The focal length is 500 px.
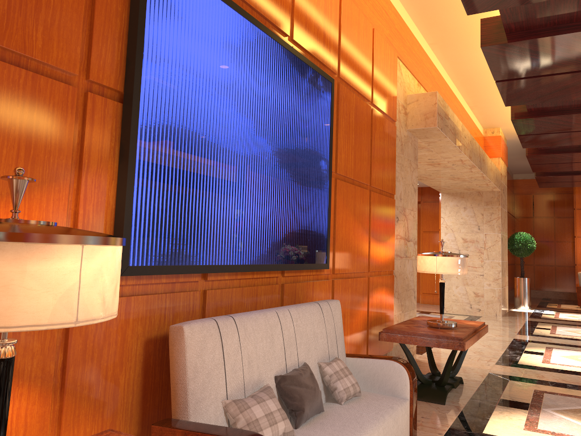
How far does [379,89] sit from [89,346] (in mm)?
3846

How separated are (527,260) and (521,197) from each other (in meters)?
2.15

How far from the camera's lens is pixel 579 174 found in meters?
11.9

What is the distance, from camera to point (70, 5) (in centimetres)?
189

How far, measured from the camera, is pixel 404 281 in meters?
5.77

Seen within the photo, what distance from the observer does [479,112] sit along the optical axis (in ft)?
33.5

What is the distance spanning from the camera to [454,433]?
3.59 meters

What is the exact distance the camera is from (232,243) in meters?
2.67

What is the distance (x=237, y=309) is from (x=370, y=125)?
2.56 metres

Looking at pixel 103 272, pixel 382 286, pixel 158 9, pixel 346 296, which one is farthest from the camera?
pixel 382 286

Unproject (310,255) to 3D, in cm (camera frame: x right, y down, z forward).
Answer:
(14, 40, 347)

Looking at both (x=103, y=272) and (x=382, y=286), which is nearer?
(x=103, y=272)

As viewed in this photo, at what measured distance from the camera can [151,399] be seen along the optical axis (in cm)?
221

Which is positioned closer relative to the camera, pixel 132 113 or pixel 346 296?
pixel 132 113

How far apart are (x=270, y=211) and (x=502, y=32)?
10.6ft

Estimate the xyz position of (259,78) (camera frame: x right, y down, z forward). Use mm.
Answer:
(-184, -700, 2939)

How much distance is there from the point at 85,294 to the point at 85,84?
4.10 feet

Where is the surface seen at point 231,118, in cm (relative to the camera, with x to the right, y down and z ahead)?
(-31, -42, 269)

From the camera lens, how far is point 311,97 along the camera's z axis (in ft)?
11.6

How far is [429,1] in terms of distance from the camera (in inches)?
230

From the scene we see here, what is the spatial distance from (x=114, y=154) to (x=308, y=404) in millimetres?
1538

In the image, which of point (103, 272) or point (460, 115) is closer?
point (103, 272)

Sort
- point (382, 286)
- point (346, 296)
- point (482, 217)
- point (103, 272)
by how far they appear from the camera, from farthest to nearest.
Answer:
point (482, 217) → point (382, 286) → point (346, 296) → point (103, 272)
